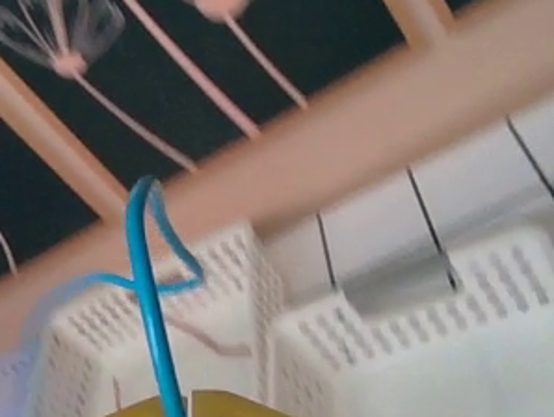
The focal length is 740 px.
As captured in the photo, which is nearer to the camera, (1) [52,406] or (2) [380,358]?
(2) [380,358]

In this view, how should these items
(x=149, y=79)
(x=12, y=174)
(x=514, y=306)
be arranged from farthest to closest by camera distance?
(x=12, y=174)
(x=149, y=79)
(x=514, y=306)

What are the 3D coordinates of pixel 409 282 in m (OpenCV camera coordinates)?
(0.092, 0.051, 0.540)

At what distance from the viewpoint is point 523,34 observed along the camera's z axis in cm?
67.7

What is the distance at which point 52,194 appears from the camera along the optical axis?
732mm

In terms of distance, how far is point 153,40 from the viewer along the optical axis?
639mm

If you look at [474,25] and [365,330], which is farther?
[474,25]

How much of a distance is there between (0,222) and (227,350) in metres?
0.274

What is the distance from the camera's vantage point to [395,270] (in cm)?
54.7

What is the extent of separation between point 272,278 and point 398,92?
209mm

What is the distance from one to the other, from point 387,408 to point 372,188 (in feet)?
0.801

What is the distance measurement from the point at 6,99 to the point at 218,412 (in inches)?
25.04

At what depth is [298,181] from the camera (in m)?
0.748

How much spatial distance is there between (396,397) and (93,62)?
0.378m

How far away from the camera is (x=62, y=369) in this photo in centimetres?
73.0

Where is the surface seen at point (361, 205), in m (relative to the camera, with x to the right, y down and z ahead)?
(0.081, -0.003, 0.738)

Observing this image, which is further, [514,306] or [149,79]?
[149,79]

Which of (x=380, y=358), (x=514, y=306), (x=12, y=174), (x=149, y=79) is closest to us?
(x=514, y=306)

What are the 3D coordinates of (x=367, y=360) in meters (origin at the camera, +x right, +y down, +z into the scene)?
(0.068, 0.118, 0.596)

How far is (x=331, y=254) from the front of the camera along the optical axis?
717mm

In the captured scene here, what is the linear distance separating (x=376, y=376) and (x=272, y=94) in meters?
0.267

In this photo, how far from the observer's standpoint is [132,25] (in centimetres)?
62.8

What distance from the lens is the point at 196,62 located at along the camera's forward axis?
657mm
